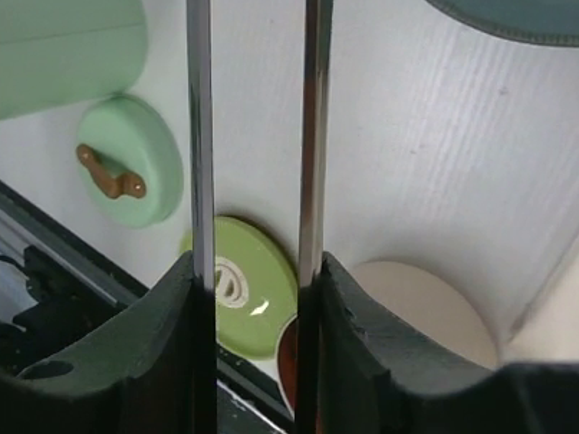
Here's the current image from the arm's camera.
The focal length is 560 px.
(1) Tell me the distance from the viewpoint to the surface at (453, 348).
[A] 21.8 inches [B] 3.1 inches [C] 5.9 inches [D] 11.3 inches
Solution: [D]
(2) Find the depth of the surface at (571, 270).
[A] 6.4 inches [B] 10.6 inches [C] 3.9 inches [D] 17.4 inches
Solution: [B]
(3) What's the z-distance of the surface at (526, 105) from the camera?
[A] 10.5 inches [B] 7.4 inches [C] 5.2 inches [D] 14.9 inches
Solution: [A]
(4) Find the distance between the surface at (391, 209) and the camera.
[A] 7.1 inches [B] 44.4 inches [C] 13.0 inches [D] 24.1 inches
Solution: [C]
